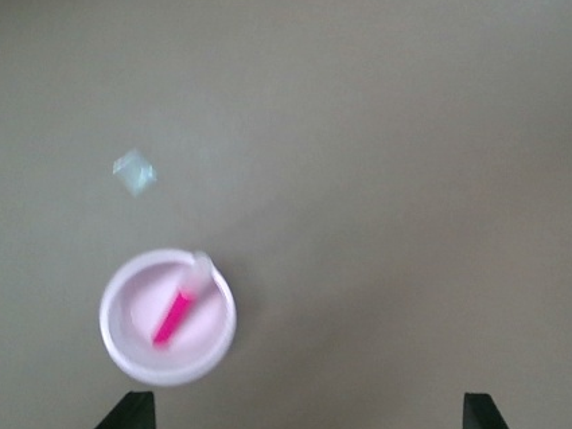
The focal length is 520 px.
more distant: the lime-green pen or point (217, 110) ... not found
pixel of the cup ... (125, 350)
Euclidean point (224, 249)–point (283, 392) ... 14 centimetres
the marker z-depth ... 43 centimetres
